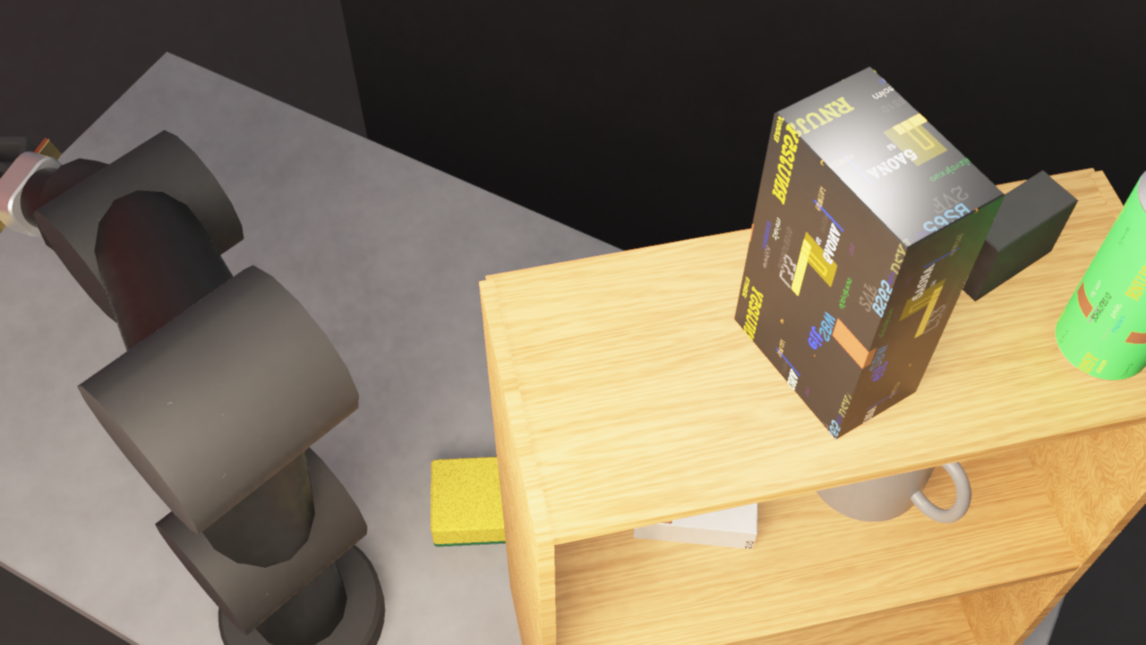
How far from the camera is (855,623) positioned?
3.636 ft

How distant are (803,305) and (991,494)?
14.29 inches

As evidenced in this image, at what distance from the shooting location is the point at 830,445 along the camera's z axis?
2.231 ft

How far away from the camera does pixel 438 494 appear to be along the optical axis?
45.13 inches

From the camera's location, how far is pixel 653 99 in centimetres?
165.7

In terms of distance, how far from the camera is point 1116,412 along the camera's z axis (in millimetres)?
692

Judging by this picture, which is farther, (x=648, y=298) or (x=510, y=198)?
(x=510, y=198)

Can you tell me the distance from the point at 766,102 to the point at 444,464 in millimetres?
669

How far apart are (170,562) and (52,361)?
268 mm

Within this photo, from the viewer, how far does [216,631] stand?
3.648 ft

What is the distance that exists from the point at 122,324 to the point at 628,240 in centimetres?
119.0

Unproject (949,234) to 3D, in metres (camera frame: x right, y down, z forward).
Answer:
(0.166, -0.039, 0.553)

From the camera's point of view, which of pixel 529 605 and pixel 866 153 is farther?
pixel 529 605

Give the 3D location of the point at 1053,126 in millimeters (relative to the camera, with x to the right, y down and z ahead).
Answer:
(524, -213, 1366)

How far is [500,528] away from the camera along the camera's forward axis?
44.49 inches

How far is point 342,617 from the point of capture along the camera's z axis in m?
1.08

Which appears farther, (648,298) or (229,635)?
(229,635)
